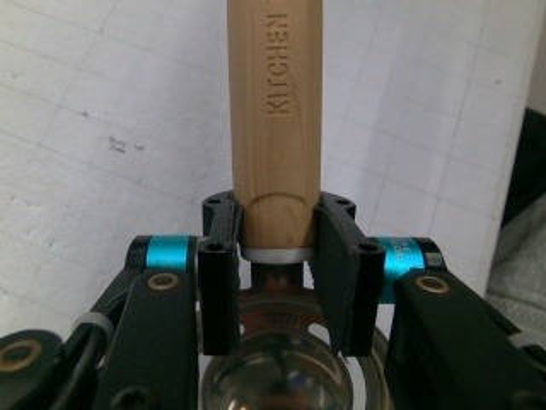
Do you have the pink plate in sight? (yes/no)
no
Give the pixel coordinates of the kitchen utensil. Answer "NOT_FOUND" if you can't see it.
(275, 120)
